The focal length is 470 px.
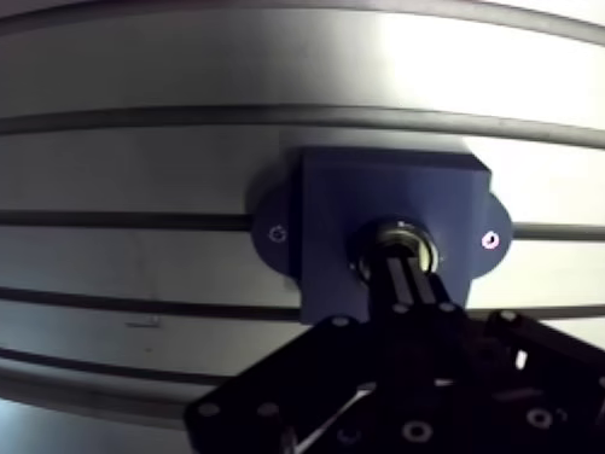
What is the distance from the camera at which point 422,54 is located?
0.17 meters

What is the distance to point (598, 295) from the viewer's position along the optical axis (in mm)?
222

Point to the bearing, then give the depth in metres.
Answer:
[399, 227], 0.177 metres

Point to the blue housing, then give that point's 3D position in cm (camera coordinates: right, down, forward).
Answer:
(336, 205), at (1.3, -0.8, 17.9)

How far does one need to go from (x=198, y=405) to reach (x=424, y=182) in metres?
0.12

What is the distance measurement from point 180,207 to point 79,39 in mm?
91

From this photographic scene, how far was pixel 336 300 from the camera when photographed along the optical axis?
0.19 metres

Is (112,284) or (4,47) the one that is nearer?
(4,47)

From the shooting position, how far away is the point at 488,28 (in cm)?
16.9

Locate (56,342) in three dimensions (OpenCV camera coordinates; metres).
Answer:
(-0.151, 0.070, 0.248)

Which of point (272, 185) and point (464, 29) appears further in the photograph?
point (272, 185)

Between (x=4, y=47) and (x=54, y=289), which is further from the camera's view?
(x=54, y=289)

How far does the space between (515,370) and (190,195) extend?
0.508ft

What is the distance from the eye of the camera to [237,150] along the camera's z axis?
7.70 inches

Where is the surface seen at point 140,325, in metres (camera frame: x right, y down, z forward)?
(-0.089, 0.053, 0.238)

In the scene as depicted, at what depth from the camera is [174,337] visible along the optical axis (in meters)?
0.24

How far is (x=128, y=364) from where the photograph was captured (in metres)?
0.25

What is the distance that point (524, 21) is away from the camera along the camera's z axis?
6.75 inches

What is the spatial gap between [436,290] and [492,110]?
0.09 metres
